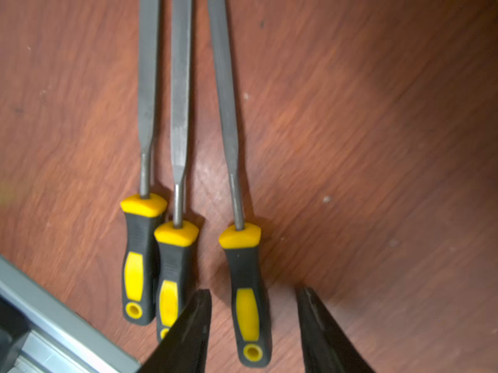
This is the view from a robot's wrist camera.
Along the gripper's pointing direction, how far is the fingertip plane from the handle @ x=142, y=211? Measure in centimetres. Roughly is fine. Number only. 1
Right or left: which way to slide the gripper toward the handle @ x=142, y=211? left
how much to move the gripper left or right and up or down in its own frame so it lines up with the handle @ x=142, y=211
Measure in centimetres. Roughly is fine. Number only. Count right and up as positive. -5, 4
